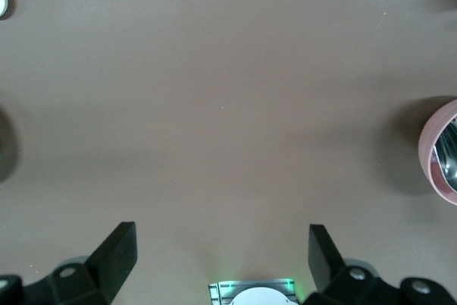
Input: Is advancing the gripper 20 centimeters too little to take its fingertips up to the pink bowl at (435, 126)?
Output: Yes
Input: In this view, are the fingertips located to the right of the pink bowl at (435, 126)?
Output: No
